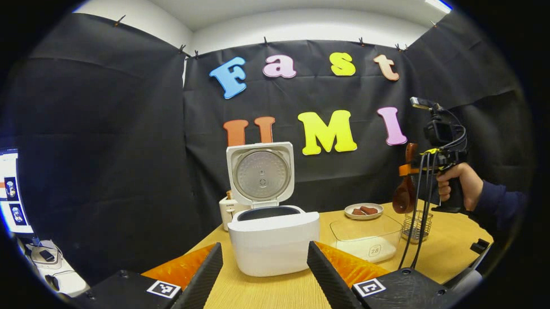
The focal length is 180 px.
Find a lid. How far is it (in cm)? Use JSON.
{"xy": [259, 161], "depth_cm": 59.4}
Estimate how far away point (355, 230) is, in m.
0.612
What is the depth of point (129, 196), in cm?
69.4
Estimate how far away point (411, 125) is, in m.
0.916
